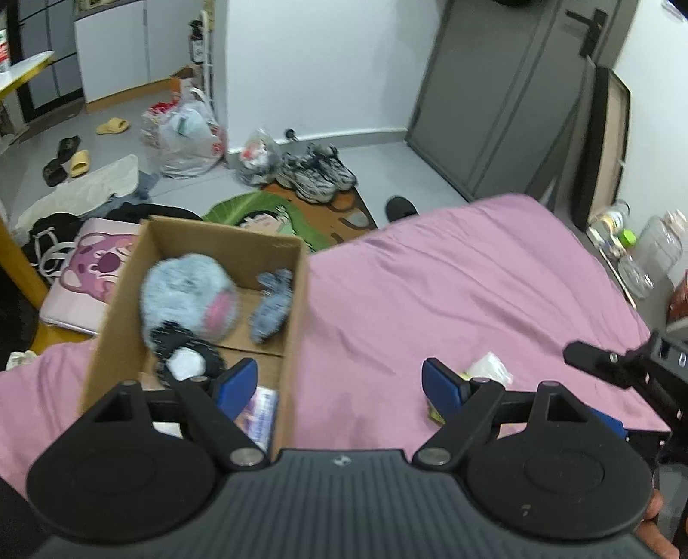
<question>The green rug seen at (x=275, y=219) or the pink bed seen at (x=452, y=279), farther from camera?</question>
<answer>The green rug</answer>
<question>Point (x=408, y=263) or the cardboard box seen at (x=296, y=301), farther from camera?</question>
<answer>Point (x=408, y=263)</answer>
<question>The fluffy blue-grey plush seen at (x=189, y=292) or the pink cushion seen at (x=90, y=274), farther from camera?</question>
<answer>The pink cushion</answer>
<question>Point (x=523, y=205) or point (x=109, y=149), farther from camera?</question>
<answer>Point (x=109, y=149)</answer>
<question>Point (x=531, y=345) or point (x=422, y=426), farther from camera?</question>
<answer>Point (x=531, y=345)</answer>
